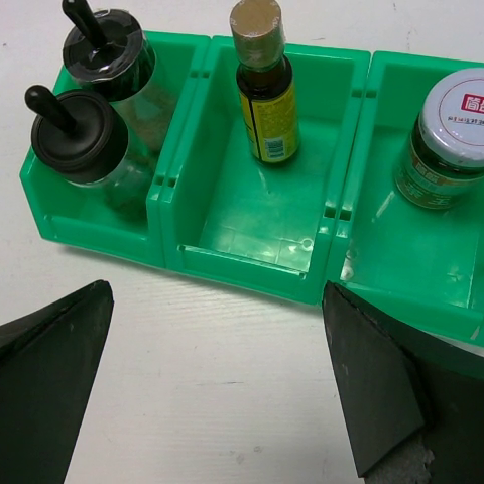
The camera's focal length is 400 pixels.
In the direction the fingers point, how far is the yellow-capped bottle ahead of the jaws?
A. 7.4cm
B. 15.0cm
C. 3.6cm
D. 1.8cm
=> B.
How far is it, along the gripper's heading, from the fingertips to the tan cap?
A. 14.4cm
B. 29.9cm
=> A.
Need to know: does aligning with the tan cap require a leftward move of the jaws?
A. No
B. Yes
=> A.
How far apart are the jaw tips and the jar seen at (476, 120)?
A. 92.5cm
B. 42.2cm
C. 8.8cm
D. 19.2cm
=> D.
How far left or right of the fingertips is the yellow-capped bottle?
A. 2.5cm to the right
B. 2.5cm to the left
=> A.
